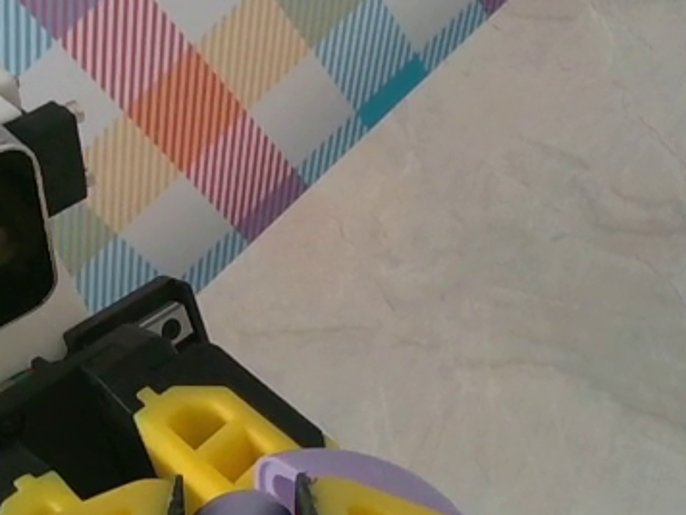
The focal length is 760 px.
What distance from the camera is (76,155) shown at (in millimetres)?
150

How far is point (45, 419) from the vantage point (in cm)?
15.5

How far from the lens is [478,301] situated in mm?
543

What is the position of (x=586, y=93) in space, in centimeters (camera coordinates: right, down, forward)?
(18.6, -12.7, 61.5)

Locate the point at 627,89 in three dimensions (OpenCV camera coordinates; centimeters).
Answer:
(20.9, -12.6, 59.6)

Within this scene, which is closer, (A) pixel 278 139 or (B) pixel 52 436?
(B) pixel 52 436

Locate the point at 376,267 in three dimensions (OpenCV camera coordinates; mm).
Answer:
(25, 7, 617)

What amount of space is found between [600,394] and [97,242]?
1.540 feet

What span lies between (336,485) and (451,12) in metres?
0.78

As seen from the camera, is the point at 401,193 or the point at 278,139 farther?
the point at 278,139

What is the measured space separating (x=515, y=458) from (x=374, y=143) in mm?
351

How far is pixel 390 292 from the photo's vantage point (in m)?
0.59

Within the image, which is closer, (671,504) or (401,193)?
(671,504)

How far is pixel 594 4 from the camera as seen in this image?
2.231 feet

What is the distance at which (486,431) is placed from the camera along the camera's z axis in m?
0.48

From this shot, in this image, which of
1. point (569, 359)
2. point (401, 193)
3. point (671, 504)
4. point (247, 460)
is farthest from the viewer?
point (401, 193)

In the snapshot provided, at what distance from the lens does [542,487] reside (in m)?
0.44

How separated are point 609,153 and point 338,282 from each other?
0.730 feet

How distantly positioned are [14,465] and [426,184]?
1.750 ft

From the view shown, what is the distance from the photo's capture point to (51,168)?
0.480ft

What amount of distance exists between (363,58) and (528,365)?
1.323 feet

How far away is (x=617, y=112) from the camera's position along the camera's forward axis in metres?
0.59

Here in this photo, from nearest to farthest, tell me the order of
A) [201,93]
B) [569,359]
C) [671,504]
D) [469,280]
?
[671,504] < [569,359] < [469,280] < [201,93]
